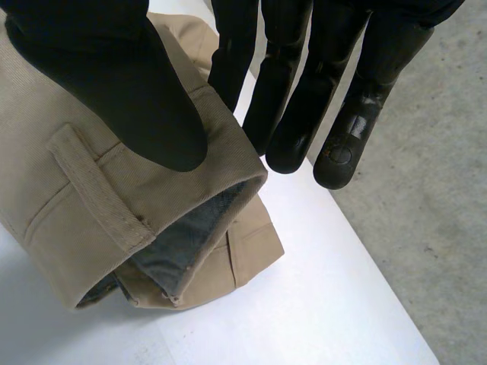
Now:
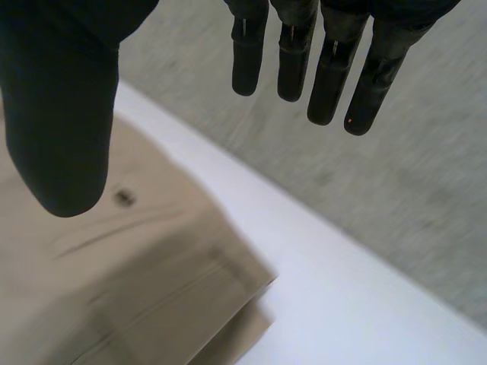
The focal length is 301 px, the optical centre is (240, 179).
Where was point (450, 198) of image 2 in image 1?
[458, 235]
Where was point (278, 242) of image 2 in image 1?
[295, 210]
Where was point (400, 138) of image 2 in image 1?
[439, 167]
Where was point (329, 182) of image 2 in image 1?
[359, 179]
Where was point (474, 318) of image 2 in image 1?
[429, 339]
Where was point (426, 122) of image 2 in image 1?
[469, 162]
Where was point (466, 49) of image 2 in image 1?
out of view
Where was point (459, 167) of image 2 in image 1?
[480, 213]
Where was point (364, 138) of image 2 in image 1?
[407, 155]
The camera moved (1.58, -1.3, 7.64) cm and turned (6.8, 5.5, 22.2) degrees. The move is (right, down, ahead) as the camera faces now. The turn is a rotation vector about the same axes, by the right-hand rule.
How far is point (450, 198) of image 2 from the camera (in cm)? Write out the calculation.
Same point in image 1: (458, 235)
Lens distortion: small
Corrected for the turn = (458, 235) rotated by (-6.8, -5.5, -22.2) degrees = (431, 189)
Shift in x = 431 - 450 = -19 px
Pixels from centre = 431 - 240 = 191 px
Depth = (focal length * move right - pixels from centre * move ahead) / shift = (301 * 1.58 - 191 * 7.64) / (-19) = (475.58 - 1459.24) / (-19) = -983.66 / (-19) = 51.8 cm
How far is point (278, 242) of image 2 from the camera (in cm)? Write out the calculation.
Same point in image 1: (295, 210)
Lens distortion: small
Corrected for the turn = (295, 210) rotated by (-6.8, -5.5, -22.2) degrees = (281, 227)
Shift in y = 227 - 242 = -15 px
Pixels from centre = 227 - 179 = 48 px
Depth = (focal length * move down - pixels from centre * move ahead) / shift = (301 * (-1.3) - 48 * 7.64) / (-15) = (-391.3 - 366.72) / (-15) = -758.02 / (-15) = 50.5 cm
